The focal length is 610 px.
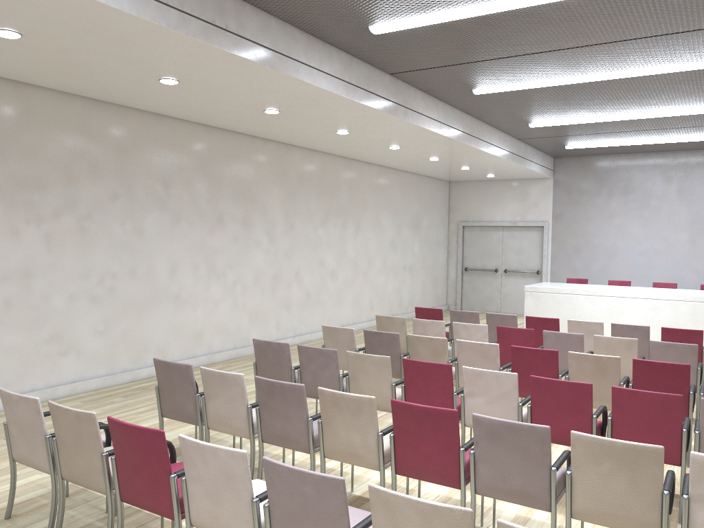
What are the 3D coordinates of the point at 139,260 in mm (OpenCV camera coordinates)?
(-2775, -48, 7952)

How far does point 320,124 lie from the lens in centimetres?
865

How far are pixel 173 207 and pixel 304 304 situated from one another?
11.4ft

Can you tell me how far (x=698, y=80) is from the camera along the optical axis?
7.83 m

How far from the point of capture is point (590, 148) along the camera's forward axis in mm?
13622

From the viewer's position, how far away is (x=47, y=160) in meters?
6.84

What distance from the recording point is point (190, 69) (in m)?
5.91

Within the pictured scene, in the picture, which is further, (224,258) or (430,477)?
(224,258)

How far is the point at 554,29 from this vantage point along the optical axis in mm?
6055

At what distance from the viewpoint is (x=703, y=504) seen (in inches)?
117

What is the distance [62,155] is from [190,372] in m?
3.68

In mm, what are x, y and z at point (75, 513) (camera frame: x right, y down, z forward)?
(-1868, 1683, 4126)

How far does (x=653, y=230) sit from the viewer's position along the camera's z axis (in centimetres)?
1401

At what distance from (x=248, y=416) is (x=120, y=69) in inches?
144

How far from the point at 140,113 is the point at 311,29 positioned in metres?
2.90

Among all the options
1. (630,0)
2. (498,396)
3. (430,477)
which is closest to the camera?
(430,477)

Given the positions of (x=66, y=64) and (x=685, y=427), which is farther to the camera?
(x=66, y=64)

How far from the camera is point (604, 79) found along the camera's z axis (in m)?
7.68

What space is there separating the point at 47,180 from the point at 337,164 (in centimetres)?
599

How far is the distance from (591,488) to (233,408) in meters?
2.54

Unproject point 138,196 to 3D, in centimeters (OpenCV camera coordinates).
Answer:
(-277, -88, 791)

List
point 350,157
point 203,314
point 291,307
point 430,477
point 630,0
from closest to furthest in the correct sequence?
point 430,477, point 630,0, point 203,314, point 291,307, point 350,157

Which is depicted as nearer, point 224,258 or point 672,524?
point 672,524
